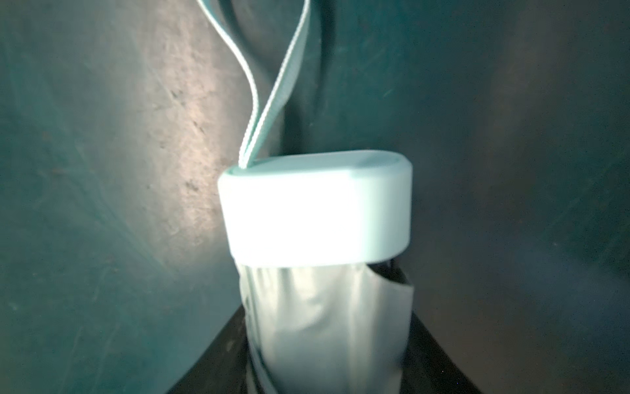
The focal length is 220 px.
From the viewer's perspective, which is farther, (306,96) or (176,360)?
(176,360)

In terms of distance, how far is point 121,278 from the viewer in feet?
0.317

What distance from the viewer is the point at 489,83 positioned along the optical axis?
83 mm

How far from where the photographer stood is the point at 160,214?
9.0 centimetres

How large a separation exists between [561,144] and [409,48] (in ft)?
0.244

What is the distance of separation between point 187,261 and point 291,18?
0.098 metres

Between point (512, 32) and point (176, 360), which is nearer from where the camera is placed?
point (512, 32)

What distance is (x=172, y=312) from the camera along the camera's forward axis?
102mm

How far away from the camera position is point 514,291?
0.108m

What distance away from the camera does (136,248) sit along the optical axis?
93 millimetres

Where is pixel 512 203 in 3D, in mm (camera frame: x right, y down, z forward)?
(86, 7, 96)

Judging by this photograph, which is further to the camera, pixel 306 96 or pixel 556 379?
pixel 556 379

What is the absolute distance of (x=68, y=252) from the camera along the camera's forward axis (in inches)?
3.64

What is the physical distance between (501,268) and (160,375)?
0.573 ft

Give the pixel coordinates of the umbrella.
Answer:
(316, 218)

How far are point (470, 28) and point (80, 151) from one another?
14.8 centimetres

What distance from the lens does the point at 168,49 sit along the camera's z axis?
7.5 centimetres

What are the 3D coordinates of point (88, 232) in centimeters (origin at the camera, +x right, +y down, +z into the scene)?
(-9.3, 1.7, 9.1)
